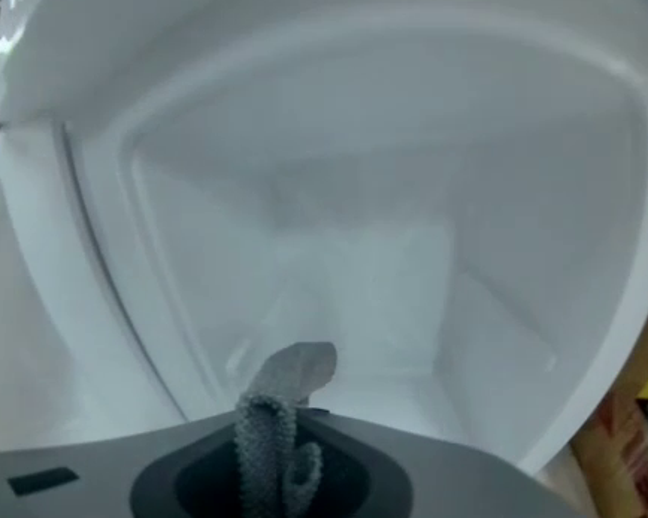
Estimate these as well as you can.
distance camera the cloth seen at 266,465 0.059 m.
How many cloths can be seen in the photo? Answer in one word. One
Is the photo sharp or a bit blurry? The photo is a bit blurry and soft.
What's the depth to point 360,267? Maybe 0.258 m.
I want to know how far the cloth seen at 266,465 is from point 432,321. About 0.261 m, straight-line.
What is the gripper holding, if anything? a grey cloth
